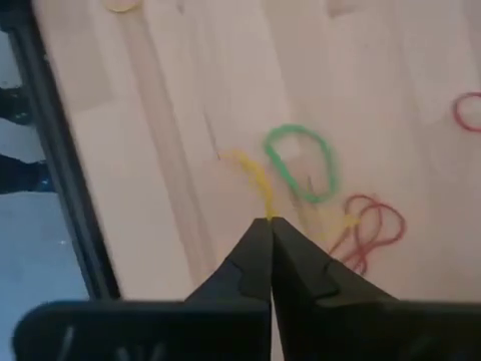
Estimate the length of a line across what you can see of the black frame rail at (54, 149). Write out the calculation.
Physical size ≈ 2.5 cm
Endpoints: (44, 153), (73, 143)
Apparent size = sqrt((73 - 44)^2 + (153 - 143)^2) = 31 px
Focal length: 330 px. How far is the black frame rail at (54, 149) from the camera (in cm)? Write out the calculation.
Depth = focal length * physical size / apparent size = 330 * 2.5 / 31 = 26.6 cm
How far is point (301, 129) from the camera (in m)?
0.26
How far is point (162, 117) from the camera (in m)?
0.27
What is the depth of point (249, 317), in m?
0.03
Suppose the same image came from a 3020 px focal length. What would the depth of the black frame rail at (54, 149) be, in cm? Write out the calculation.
Depth = focal length * physical size / apparent size = 3020 * 2.5 / 31 = 243.5 cm
